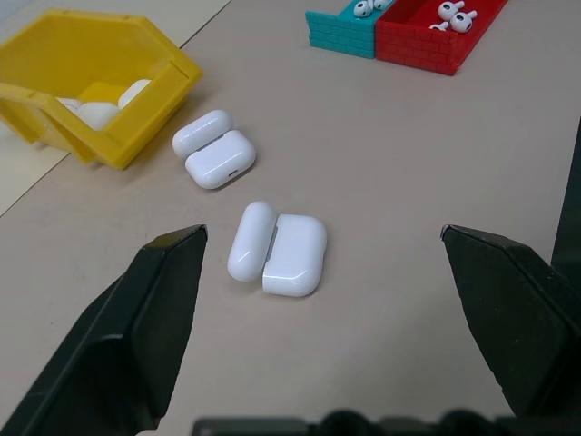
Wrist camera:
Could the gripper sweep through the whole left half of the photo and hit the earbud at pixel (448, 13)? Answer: No.
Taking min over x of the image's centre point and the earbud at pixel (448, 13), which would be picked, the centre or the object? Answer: The centre.
